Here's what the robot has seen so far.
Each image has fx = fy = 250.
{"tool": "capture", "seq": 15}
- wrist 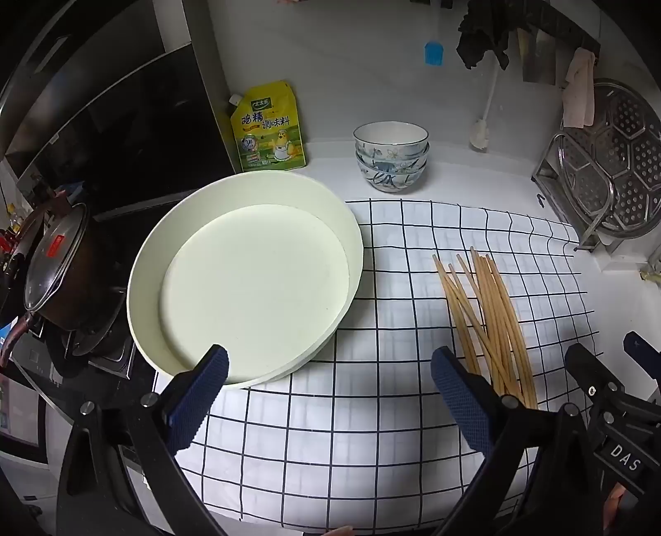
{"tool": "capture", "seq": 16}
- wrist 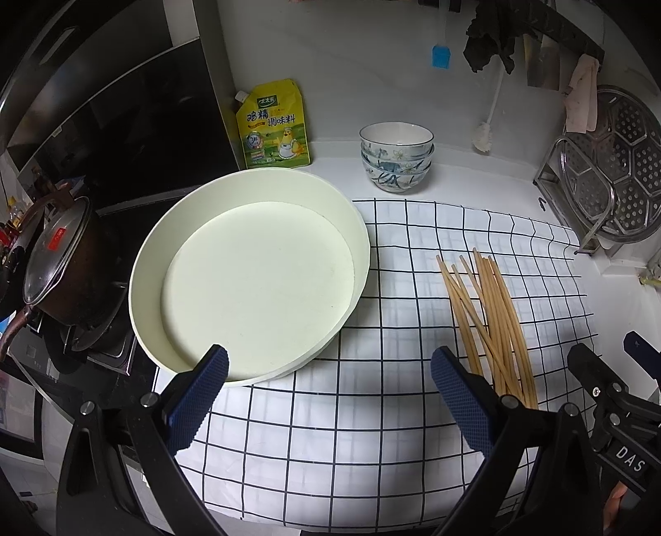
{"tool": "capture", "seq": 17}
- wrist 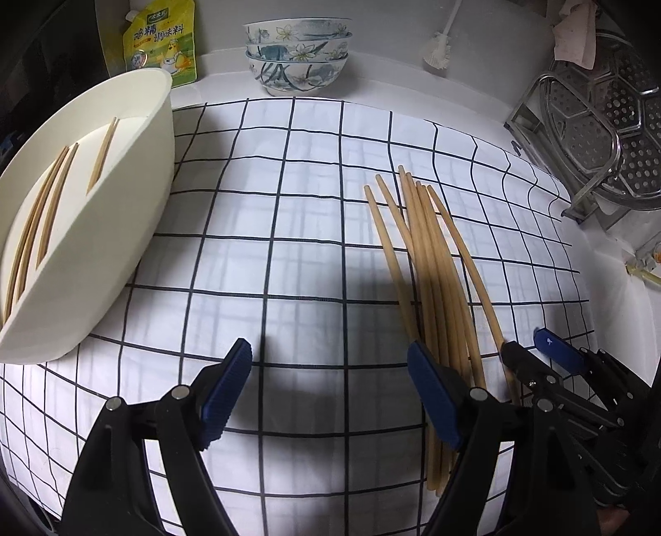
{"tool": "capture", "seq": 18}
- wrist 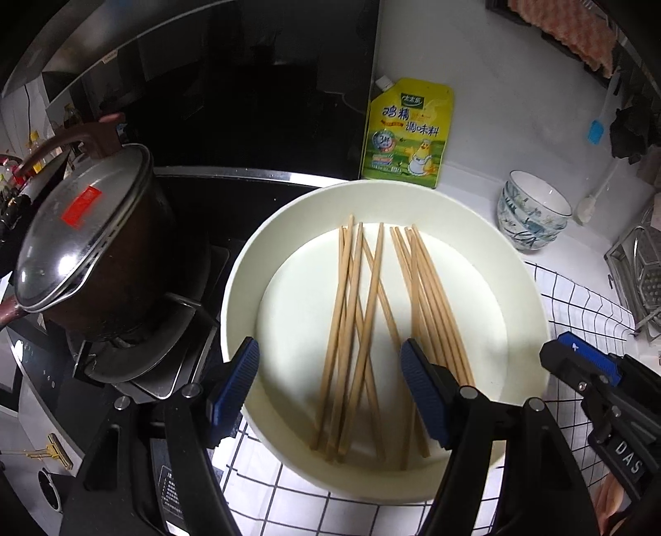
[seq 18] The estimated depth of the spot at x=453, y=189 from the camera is 39 centimeters.
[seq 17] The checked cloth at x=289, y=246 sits 16 centimeters from the camera.
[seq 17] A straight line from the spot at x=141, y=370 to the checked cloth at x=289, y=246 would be 12 centimeters long.
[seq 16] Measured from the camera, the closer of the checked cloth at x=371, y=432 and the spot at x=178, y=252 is the checked cloth at x=371, y=432.
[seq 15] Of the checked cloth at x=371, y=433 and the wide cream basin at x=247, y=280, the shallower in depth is the checked cloth.
